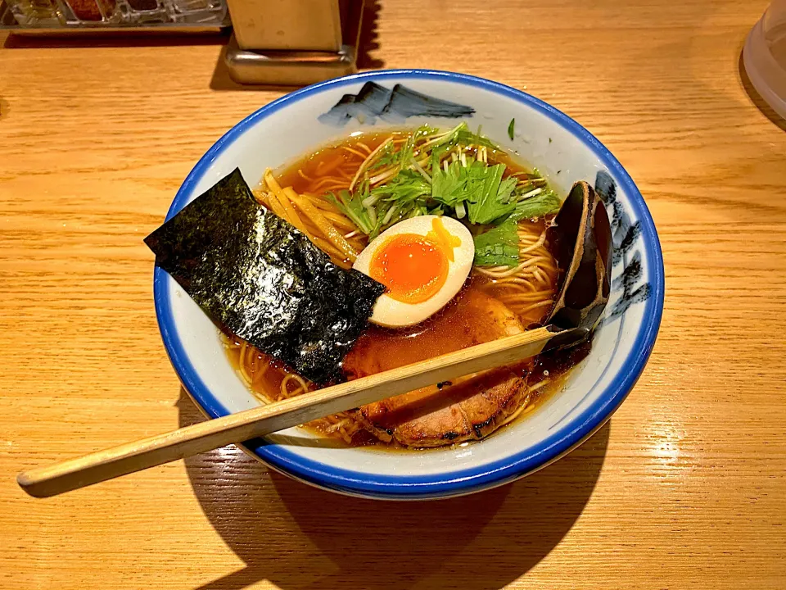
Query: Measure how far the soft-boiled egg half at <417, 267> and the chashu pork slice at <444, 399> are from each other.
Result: Just about 2.8 inches.
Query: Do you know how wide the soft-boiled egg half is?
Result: 1.7 inches
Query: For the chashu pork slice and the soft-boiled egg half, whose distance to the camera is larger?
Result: The soft-boiled egg half.
